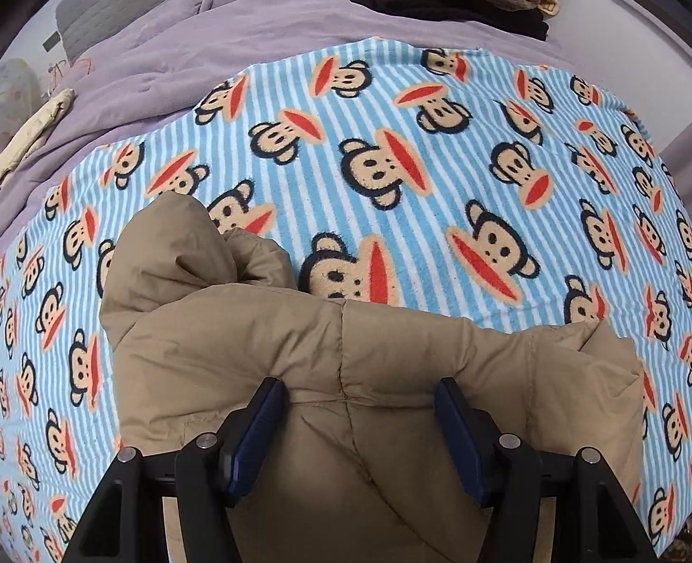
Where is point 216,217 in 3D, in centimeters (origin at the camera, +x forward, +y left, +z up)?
(23.7, 11.4, 5.8)

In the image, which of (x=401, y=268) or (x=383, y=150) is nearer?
(x=401, y=268)

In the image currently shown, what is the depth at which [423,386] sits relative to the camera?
113mm

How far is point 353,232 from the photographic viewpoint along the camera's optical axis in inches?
8.74

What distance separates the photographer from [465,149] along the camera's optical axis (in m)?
0.248

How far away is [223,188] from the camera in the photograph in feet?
0.823

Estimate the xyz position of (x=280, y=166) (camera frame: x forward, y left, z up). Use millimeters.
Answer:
(248, 59, 105)

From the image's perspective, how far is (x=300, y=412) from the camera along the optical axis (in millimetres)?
109

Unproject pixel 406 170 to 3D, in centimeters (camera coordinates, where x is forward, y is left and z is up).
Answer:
(23.9, -5.1, 9.7)

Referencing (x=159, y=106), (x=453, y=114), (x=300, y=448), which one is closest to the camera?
(x=300, y=448)

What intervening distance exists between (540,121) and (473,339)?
1.134 feet

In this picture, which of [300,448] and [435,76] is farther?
[435,76]

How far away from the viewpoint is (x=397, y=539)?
8.5 centimetres

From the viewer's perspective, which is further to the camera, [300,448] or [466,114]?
[466,114]

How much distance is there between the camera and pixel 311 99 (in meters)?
0.283

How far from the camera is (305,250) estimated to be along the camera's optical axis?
0.220 meters

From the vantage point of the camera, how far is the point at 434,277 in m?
0.208

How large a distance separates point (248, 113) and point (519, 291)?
334mm

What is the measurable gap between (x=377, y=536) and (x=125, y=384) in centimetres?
13.3

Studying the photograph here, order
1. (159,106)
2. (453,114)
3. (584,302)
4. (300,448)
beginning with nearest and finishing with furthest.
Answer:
(300,448) → (584,302) → (453,114) → (159,106)

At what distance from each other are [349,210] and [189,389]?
0.173 m

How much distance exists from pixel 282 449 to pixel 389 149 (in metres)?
0.245

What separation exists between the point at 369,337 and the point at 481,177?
20.7cm
